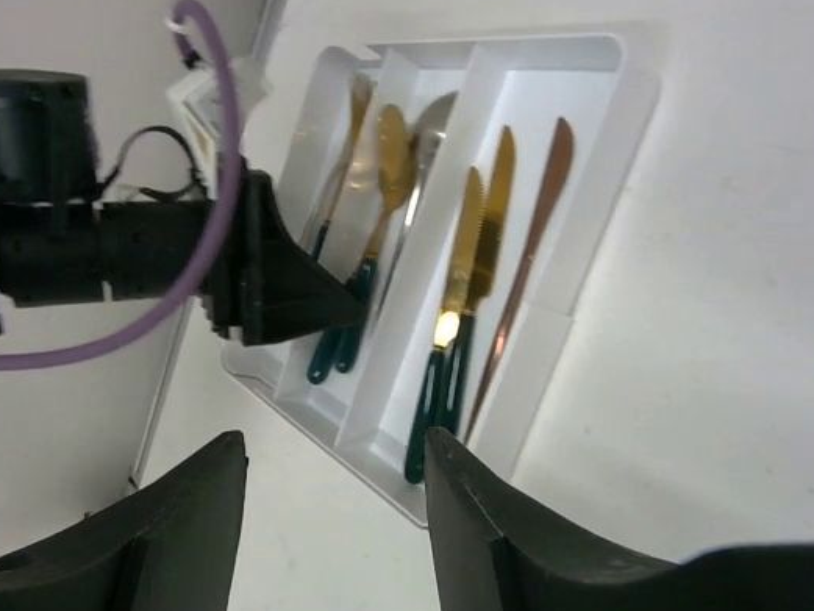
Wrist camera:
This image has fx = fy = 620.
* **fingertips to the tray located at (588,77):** 284 mm
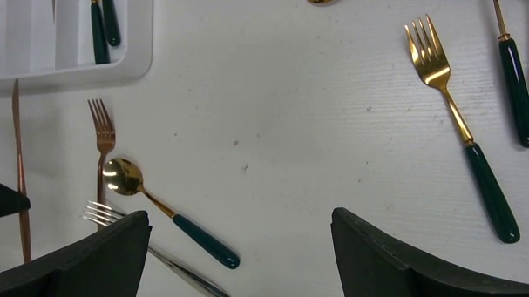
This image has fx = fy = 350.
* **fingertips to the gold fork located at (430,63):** 235 mm
